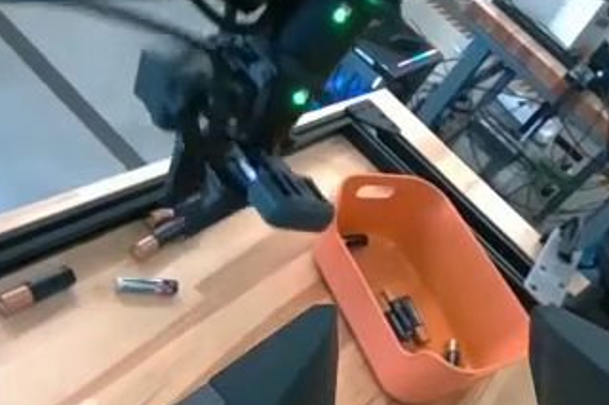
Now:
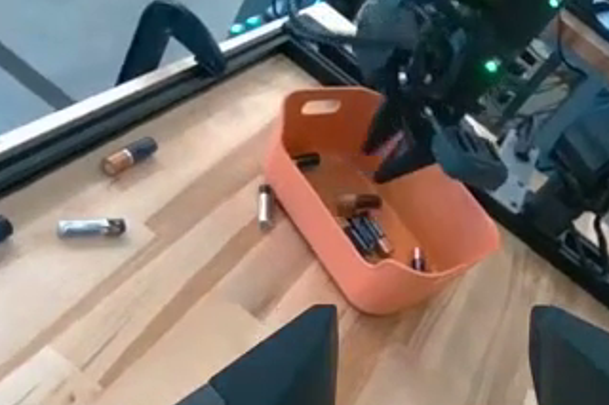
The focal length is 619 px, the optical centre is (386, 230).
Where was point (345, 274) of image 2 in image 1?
[380, 358]
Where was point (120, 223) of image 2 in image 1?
[174, 284]
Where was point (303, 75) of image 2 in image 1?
[360, 158]
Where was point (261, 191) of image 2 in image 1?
[309, 266]
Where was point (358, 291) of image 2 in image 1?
[391, 377]
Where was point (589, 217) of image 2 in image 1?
out of view
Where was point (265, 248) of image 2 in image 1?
hidden
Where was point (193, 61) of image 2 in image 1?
hidden
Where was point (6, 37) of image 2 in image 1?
[84, 87]
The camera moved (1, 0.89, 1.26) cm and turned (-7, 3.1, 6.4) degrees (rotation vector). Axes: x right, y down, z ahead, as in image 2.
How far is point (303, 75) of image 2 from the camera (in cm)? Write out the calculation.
In image 1: (360, 158)
Lens distortion: small
Corrected for the turn = (360, 158) rotated by (7, -3.1, -6.4) degrees = (313, 85)
Disparity in x = 313 - 303 = 10 px
Pixels from centre = 313 - 386 = -73 px
Depth = (focal length · move right - pixels from centre · move ahead) / disparity = (619 · 1 - (-73) · 1.26) / 10 = (619 - (-91.98)) / 10 = 710.98 / 10 = 71.1 cm
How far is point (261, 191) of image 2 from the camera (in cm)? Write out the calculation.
In image 1: (309, 266)
Lens distortion: small
Corrected for the turn = (309, 266) rotated by (7, -3.1, -6.4) degrees = (275, 201)
Disparity in x = 275 - 261 = 14 px
Pixels from centre = 275 - 386 = -111 px
Depth = (focal length · move right - pixels from centre · move ahead) / disparity = (619 · 1 - (-111) · 1.26) / 14 = (619 - (-139.86)) / 14 = 758.86 / 14 = 54.2 cm
